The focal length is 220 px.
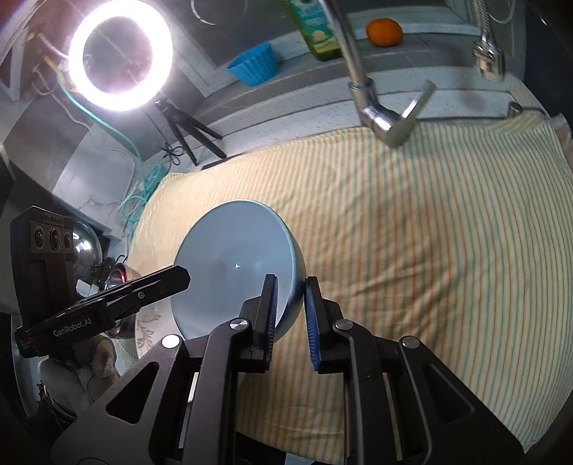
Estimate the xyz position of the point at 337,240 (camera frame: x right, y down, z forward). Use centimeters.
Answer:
(5.3, 1.5, 23.1)

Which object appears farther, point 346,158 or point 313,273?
point 346,158

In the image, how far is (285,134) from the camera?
1.354 feet

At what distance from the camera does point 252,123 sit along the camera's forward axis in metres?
0.480

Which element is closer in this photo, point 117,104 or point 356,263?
point 356,263

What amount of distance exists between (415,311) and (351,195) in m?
0.144

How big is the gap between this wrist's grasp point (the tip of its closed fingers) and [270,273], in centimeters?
2.1

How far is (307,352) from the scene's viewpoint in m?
0.194

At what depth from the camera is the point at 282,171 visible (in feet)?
1.041

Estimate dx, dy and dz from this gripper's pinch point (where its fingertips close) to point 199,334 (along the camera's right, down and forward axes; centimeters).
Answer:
(-6.3, 3.9, 0.4)

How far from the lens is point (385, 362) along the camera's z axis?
0.062m

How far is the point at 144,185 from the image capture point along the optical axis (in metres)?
0.589

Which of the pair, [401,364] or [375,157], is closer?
[401,364]

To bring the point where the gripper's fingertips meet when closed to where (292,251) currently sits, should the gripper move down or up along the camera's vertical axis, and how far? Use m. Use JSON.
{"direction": "up", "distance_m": 0.023}

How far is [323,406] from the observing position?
6.33 inches

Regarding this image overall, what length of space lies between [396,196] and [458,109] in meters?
0.242

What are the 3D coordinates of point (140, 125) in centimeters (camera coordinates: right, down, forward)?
(-45.8, -31.8, 52.6)

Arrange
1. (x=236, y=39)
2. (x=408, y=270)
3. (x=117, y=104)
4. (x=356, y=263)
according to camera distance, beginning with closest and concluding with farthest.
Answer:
(x=408, y=270), (x=356, y=263), (x=117, y=104), (x=236, y=39)

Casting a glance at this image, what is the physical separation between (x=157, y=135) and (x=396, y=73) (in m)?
0.665

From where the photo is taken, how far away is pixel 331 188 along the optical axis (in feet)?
0.863

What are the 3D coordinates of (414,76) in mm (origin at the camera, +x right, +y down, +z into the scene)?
(236, -278, 288)

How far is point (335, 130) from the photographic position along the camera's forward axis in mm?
358

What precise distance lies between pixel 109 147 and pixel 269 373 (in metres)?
0.844

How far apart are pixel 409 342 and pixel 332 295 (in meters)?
0.150

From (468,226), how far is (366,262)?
0.380 ft

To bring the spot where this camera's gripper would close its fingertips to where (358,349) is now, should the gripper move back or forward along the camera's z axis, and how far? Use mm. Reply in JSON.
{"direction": "back", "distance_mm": 67}

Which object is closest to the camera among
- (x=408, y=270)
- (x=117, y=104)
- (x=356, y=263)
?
(x=408, y=270)
